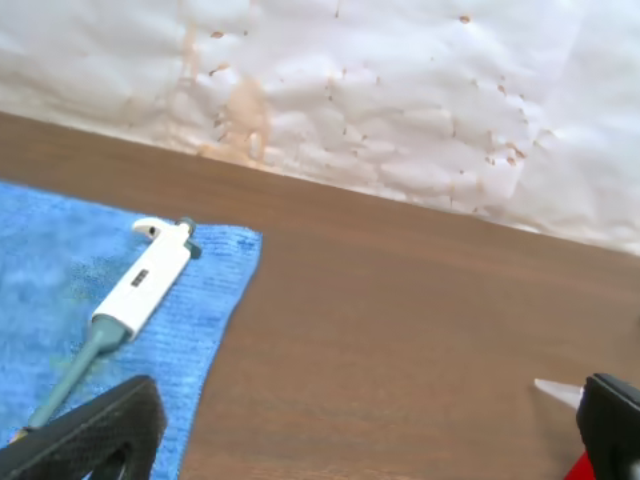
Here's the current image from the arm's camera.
What's the spacing between the jaw tips and the blue cloth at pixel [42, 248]? A rough figure will do.
Answer:
about 37 centimeters
